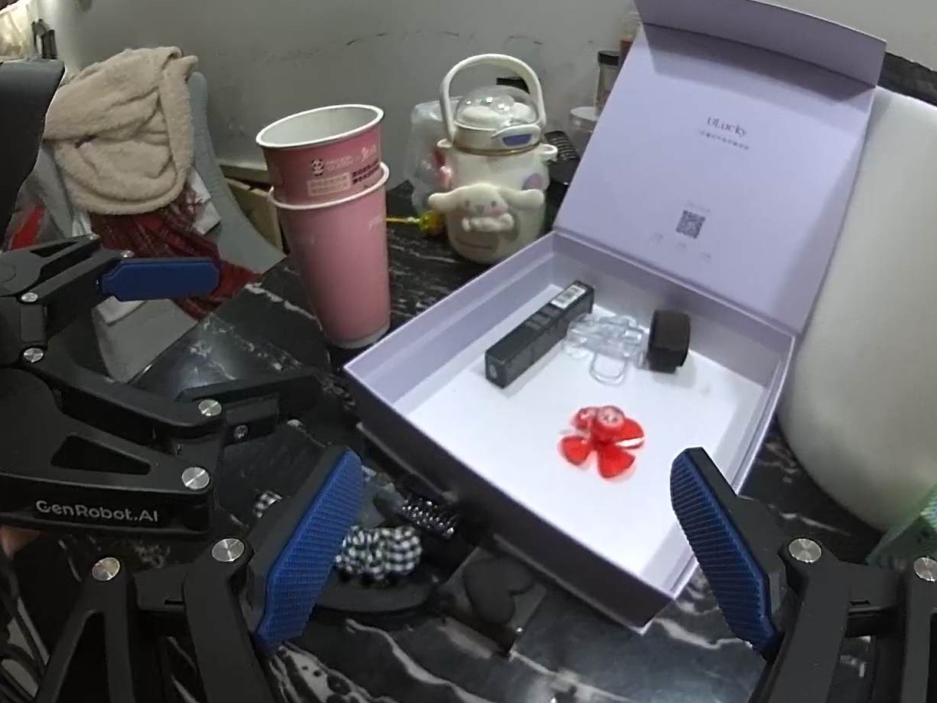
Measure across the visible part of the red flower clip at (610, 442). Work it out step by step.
Actual span ≈ 4.7 cm
Edges: (571, 423), (633, 454)
Span in the image = √((633 - 571)² + (454 - 423)²) = 69 px
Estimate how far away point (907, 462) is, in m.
0.21
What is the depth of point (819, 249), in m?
0.29
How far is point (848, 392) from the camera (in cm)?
24.9
